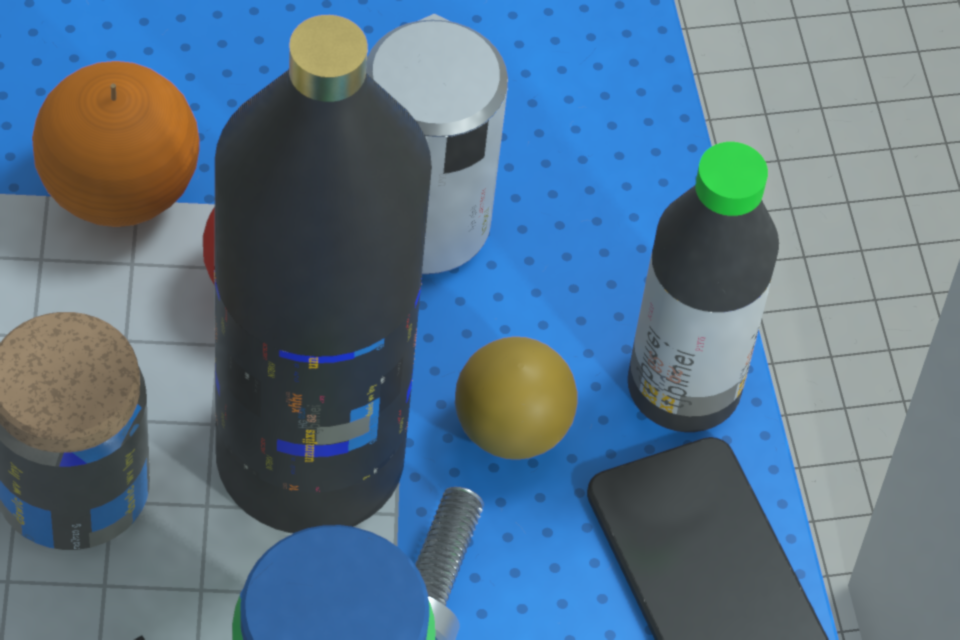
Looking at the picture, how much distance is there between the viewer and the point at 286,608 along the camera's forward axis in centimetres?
132.6

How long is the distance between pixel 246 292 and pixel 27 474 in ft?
0.497

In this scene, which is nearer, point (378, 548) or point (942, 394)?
point (378, 548)

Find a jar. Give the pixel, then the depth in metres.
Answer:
[71,431], 1.400 metres

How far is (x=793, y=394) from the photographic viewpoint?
263.9cm

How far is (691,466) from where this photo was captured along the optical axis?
1.520 m

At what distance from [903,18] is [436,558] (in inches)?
58.79

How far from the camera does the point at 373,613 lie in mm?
1327

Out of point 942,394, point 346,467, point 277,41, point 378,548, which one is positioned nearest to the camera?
point 378,548

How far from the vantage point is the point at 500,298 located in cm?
157.3

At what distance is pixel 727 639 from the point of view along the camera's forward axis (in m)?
1.473

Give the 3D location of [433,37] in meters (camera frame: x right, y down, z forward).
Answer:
(-0.021, -0.130, 1.500)

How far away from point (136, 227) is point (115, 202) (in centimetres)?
4.7

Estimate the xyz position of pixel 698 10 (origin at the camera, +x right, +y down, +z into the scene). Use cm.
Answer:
(19.0, -26.9, 284.4)

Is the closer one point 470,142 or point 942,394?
point 470,142

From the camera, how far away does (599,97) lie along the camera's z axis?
164.2 centimetres

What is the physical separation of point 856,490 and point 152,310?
1.143 m

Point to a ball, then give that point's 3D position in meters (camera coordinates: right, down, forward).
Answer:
[516, 398], at (0.017, 0.036, 1.482)

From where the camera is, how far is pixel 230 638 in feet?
4.806
